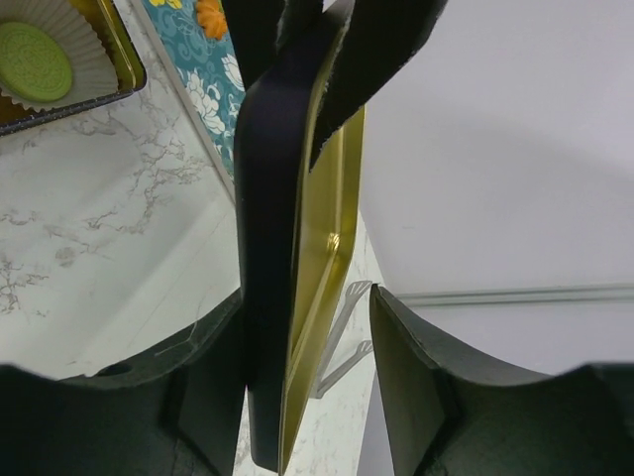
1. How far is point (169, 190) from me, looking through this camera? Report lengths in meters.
0.336m.
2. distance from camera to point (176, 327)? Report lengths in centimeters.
32.7cm.
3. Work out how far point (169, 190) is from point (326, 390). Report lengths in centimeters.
37.9cm.
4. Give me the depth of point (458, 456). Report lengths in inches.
2.4in.
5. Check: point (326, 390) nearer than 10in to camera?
No.
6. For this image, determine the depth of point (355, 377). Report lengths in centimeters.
69.1cm.
